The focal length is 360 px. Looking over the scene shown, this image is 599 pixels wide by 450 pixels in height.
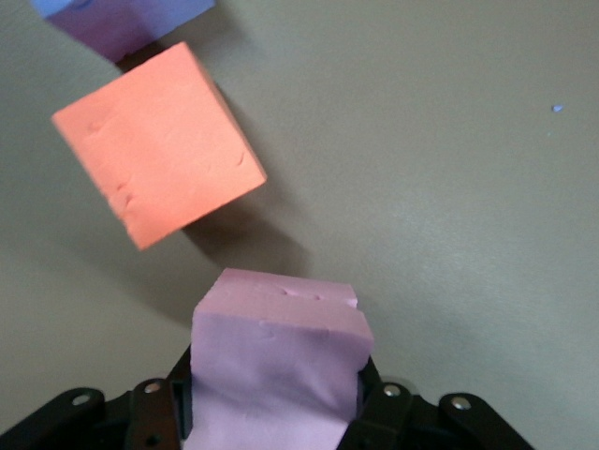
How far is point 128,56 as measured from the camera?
19.0 centimetres

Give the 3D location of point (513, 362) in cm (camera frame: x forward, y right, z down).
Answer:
(23.9, 14.0, 8.9)

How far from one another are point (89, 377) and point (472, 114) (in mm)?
276

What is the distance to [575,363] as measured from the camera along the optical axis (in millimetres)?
243

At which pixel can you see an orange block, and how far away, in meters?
(159, 141), 0.142 meters

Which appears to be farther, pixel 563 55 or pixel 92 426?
pixel 563 55

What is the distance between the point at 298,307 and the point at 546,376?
20.9 cm

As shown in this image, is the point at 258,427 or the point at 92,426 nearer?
the point at 92,426

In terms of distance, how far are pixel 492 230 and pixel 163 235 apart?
18.8 cm

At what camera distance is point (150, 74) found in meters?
0.138

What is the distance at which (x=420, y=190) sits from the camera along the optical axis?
21.3cm

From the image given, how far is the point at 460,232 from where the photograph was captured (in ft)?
0.721

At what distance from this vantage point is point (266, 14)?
0.625 feet

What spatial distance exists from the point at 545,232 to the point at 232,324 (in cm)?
20.4

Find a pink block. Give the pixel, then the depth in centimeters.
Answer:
(277, 366), 12.3 centimeters

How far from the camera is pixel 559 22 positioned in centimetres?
20.2

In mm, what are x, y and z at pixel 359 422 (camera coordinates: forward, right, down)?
(92, 15, 49)

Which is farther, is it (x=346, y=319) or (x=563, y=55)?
(x=563, y=55)

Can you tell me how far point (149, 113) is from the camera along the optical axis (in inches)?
5.53
